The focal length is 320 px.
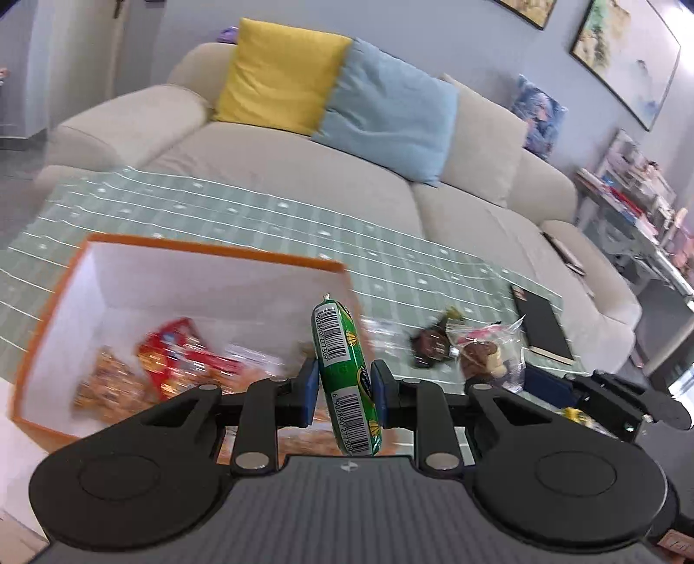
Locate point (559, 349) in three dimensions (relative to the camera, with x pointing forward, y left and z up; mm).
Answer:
(579, -454, -127)

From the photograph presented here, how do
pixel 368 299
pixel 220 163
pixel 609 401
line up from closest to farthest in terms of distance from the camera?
pixel 609 401
pixel 368 299
pixel 220 163

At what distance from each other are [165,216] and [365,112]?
0.721 metres

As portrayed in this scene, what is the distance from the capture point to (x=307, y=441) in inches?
9.99

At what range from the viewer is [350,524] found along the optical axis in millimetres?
45

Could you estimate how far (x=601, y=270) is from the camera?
102.6cm

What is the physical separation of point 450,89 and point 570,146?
866 millimetres

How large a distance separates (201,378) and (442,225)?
2.366ft

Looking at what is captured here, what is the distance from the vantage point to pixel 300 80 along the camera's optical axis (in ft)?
2.972

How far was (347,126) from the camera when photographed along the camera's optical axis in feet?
3.091

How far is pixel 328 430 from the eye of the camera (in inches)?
10.37

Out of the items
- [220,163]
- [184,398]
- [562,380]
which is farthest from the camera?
[220,163]

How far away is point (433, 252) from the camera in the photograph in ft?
2.329

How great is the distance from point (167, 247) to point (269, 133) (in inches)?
30.81

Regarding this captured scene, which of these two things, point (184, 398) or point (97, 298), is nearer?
point (184, 398)

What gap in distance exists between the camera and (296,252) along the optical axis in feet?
1.776

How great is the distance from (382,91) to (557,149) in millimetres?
1050

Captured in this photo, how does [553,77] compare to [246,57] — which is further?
[553,77]

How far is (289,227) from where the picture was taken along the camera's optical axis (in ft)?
1.938

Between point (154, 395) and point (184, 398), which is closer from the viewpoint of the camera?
point (184, 398)

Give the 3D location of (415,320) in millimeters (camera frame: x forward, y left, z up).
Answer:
(512, -109, -48)

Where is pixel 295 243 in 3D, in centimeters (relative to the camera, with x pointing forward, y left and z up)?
(56.1, 9.3, 8.3)

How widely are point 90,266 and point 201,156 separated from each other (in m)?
0.523
